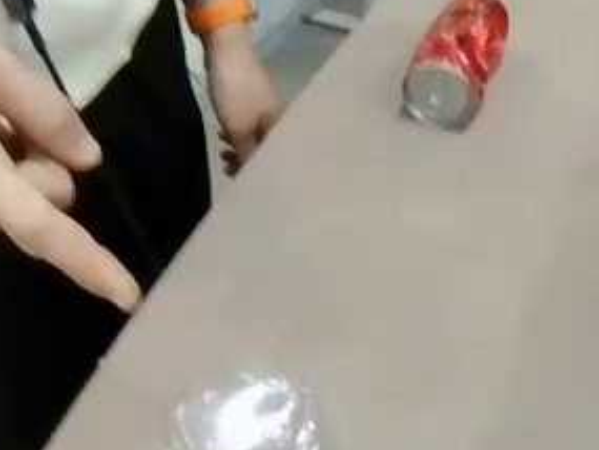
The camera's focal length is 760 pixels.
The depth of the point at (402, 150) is 0.512 meters.
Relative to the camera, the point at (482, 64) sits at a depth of 0.532 meters.
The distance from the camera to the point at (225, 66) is 0.649 meters.
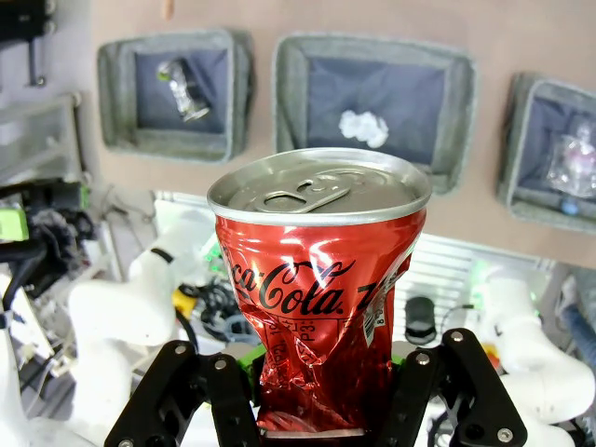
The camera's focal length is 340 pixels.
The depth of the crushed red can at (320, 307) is 0.093 meters.
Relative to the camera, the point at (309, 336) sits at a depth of 0.096 meters.
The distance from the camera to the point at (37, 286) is 2.097 meters.
